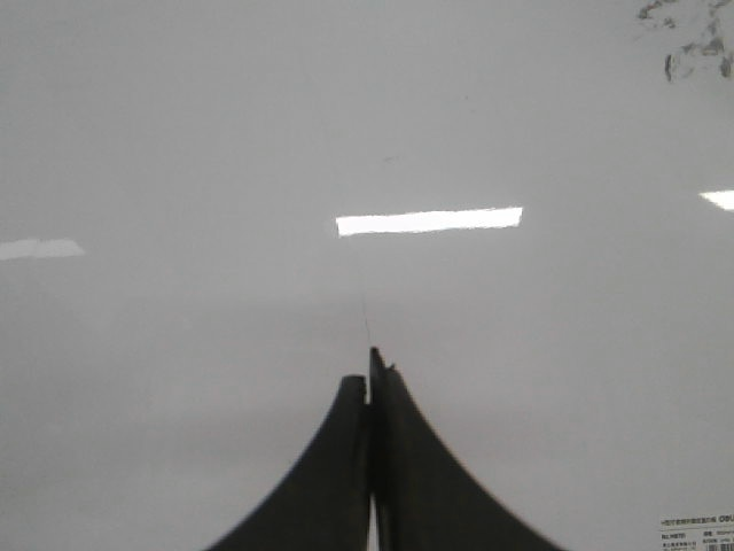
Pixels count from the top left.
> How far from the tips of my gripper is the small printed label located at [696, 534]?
27.9 cm
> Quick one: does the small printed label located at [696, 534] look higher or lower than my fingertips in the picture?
lower
